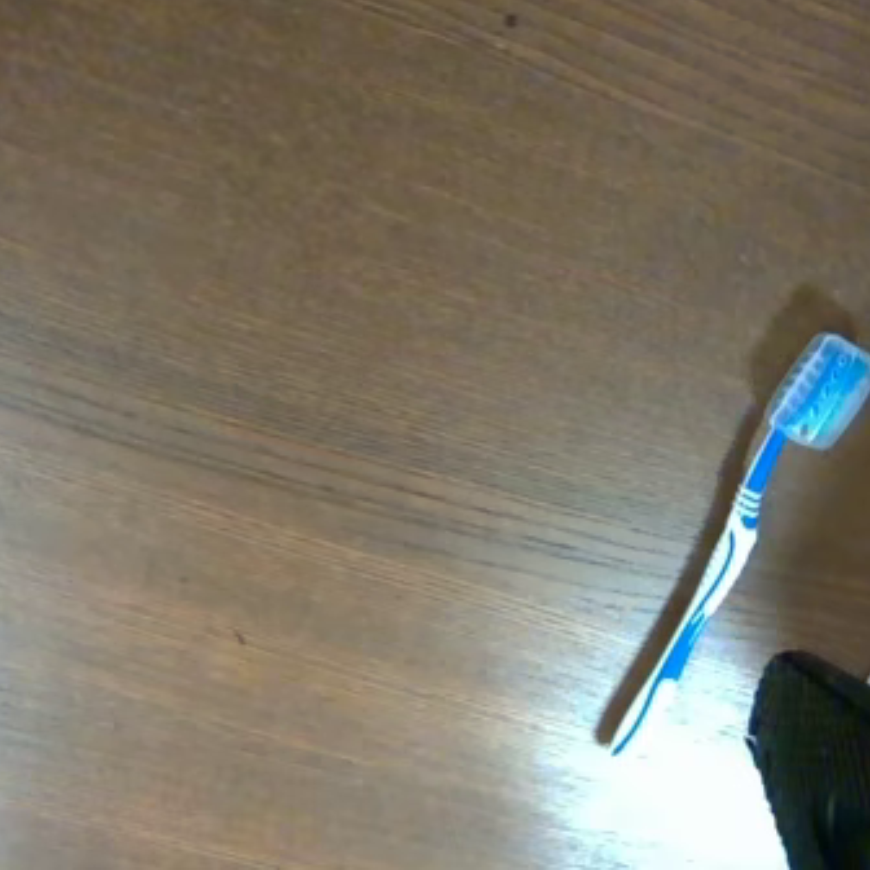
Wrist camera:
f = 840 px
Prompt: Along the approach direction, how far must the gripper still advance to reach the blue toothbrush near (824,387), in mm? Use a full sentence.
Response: Counting only the direction the gripper points, the blue toothbrush near (824,387) is ahead of the jaw tips by 181mm.

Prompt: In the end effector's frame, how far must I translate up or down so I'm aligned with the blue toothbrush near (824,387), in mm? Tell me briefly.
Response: The gripper should go 44mm down.

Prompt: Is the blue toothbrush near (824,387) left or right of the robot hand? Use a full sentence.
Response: In this image, the blue toothbrush near (824,387) sits on the gripper's right.

